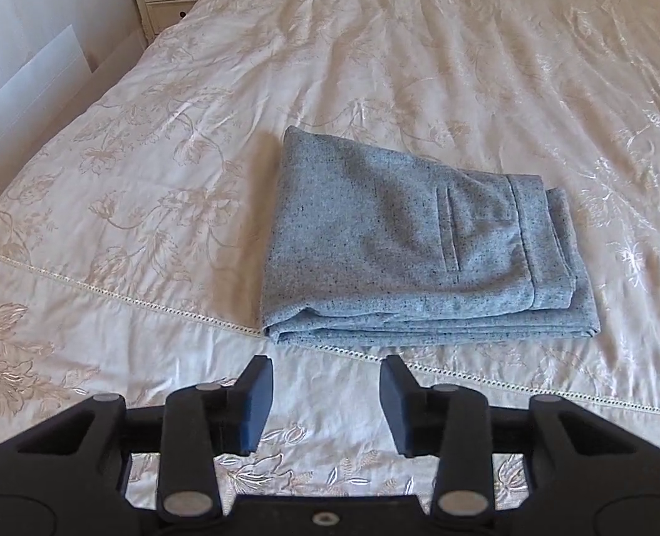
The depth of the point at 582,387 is 37 centimeters.
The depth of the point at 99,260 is 46 centimeters.
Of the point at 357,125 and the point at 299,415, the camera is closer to the point at 299,415.
